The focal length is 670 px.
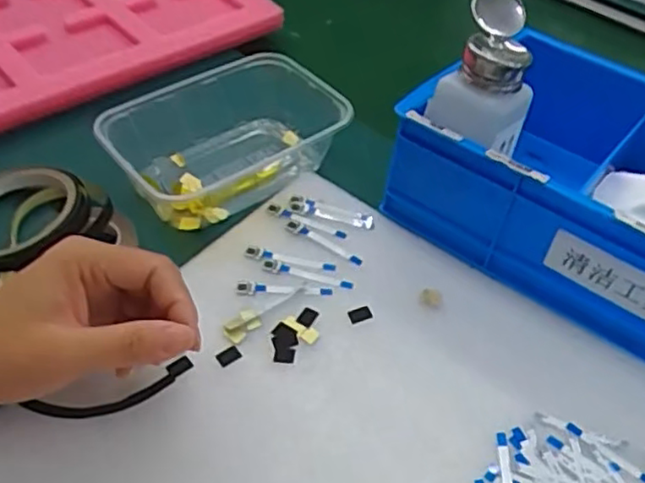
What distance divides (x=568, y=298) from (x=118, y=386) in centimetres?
27.3

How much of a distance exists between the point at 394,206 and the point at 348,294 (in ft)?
0.268

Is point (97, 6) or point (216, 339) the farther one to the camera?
point (97, 6)

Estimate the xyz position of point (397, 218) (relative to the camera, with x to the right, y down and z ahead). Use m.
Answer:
(0.053, -0.016, 0.475)

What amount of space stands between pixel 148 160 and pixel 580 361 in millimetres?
347

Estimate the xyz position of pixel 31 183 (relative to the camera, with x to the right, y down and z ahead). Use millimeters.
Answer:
(-219, -44, 504)

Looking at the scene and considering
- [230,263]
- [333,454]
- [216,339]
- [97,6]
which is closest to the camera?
[333,454]

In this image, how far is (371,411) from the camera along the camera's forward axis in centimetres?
37.2

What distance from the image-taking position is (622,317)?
40.2 cm

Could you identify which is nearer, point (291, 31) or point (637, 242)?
point (637, 242)

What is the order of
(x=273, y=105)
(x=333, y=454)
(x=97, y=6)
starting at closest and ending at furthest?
(x=333, y=454) → (x=273, y=105) → (x=97, y=6)

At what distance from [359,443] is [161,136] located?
29.5cm

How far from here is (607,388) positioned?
0.383m

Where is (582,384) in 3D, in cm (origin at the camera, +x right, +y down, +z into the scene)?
(14.9, 8.2, 38.4)

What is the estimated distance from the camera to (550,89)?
19.81 inches

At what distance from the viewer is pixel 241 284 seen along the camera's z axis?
0.428 m

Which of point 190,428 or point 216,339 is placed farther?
point 216,339

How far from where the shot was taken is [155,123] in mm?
527

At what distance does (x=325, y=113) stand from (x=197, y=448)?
28.3 centimetres

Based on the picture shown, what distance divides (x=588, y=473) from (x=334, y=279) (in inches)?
7.18

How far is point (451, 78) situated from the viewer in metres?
0.412

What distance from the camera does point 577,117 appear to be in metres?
0.535

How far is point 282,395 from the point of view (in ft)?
1.240
